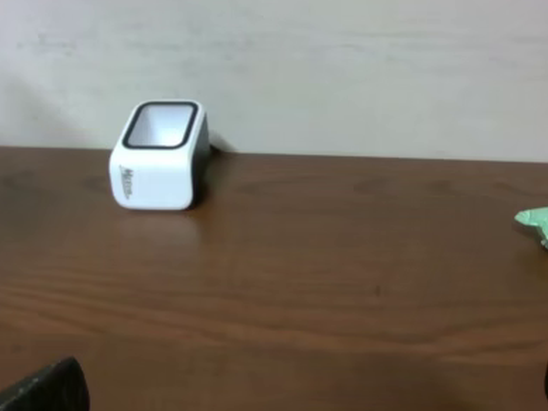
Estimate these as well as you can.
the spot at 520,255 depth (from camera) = 0.400 m
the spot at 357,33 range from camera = 0.530 m
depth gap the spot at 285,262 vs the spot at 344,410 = 0.137 m
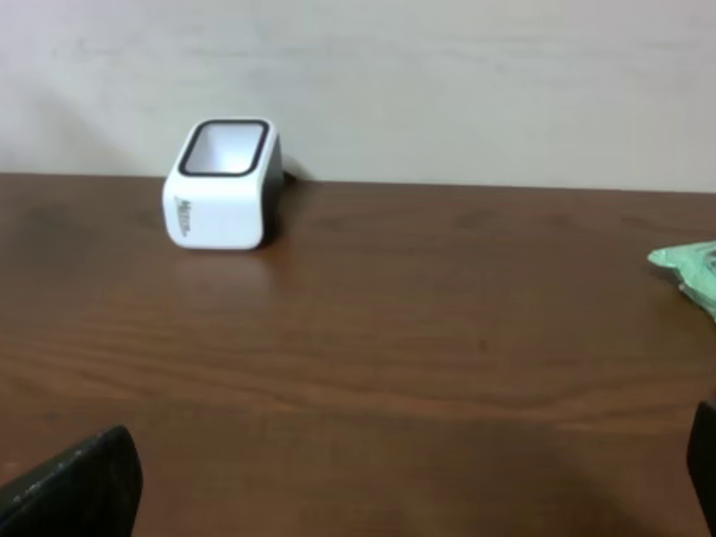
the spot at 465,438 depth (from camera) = 0.304 m
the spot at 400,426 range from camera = 0.315 m
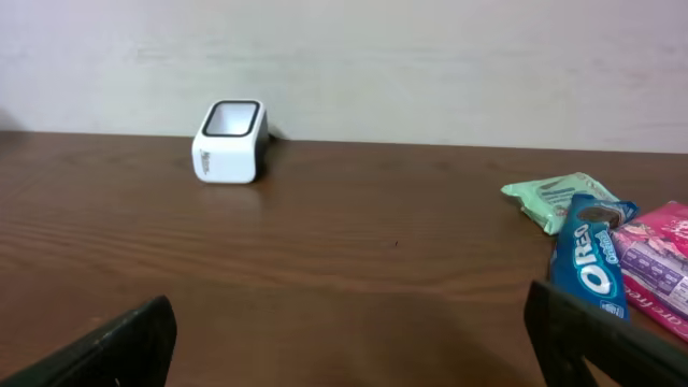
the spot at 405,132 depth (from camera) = 0.593 m
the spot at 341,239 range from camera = 0.387 m
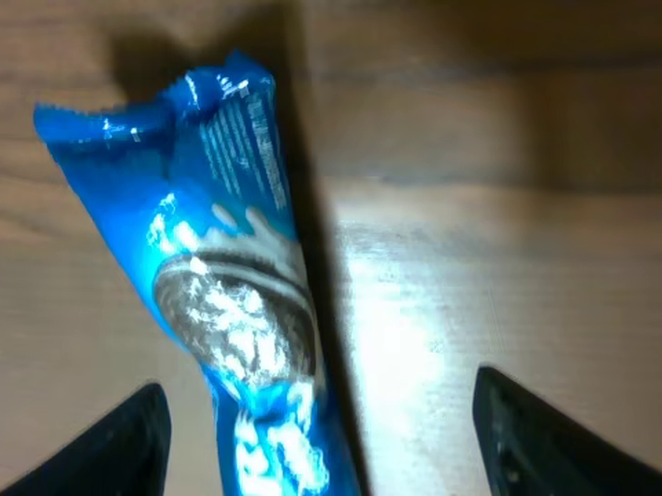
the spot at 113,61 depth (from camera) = 0.123 m
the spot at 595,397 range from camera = 0.140 m
